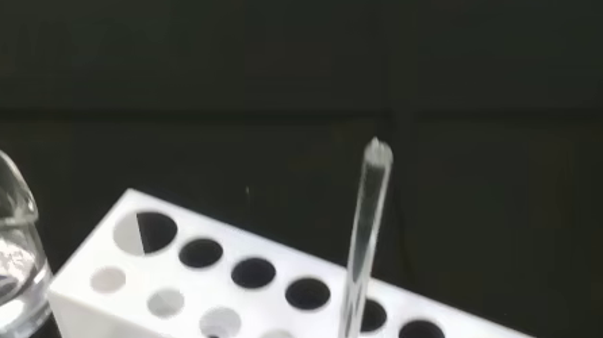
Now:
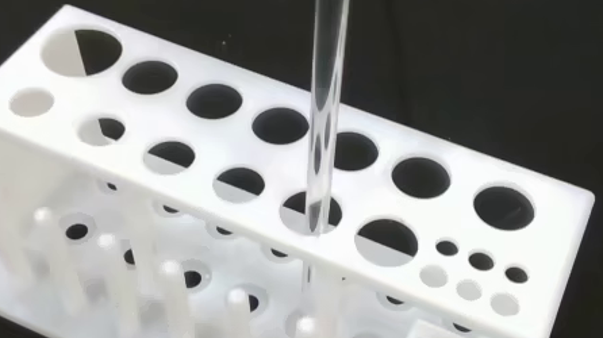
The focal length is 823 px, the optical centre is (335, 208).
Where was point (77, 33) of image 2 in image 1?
[139, 215]
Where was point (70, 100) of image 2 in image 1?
[139, 277]
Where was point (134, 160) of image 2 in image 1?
[194, 329]
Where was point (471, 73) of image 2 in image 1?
[459, 214]
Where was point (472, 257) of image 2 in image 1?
out of view
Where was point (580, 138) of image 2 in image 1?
[553, 272]
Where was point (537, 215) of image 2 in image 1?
out of view
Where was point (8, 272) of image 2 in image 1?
out of view
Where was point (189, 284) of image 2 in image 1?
out of view
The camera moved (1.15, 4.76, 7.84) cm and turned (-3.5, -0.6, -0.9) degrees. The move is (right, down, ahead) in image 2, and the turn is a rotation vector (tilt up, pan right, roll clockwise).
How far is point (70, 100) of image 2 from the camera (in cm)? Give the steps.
In image 1: (139, 277)
Lens distortion: small
Corrected for the turn = (139, 277) rotated by (3.5, 0.6, 0.9) degrees = (148, 223)
Disparity in y = 223 - 100 = 123 px
Pixels from centre = 223 - 208 = 15 px
Depth = (focal length * move down - pixels from centre * move ahead) / disparity = (823 * 4.76 - 15 * 7.84) / 123 = (3917.48 - 117.6) / 123 = 3799.88 / 123 = 30.9 cm
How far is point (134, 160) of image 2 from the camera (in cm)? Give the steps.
In image 1: (194, 329)
Lens distortion: small
Corrected for the turn = (194, 329) rotated by (3.5, 0.6, 0.9) degrees = (202, 276)
Disparity in y = 276 - 160 = 116 px
Pixels from centre = 276 - 208 = 68 px
Depth = (focal length * move down - pixels from centre * move ahead) / disparity = (823 * 4.76 - 68 * 7.84) / 116 = (3917.48 - 533.12) / 116 = 3384.36 / 116 = 29.2 cm
